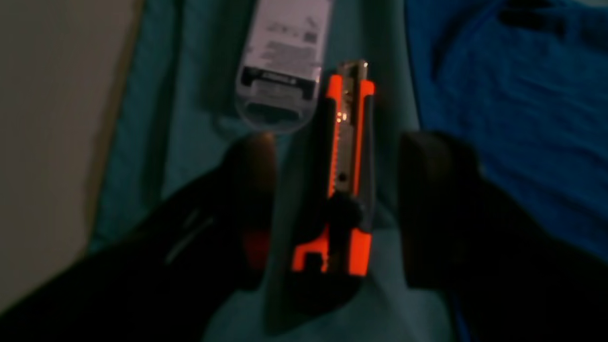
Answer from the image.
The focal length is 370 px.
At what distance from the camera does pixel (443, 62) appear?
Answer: 25.7 cm
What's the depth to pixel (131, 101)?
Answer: 23.2 cm
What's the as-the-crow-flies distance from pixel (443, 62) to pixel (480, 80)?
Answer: 3.0 cm
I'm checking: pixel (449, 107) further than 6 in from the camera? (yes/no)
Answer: yes
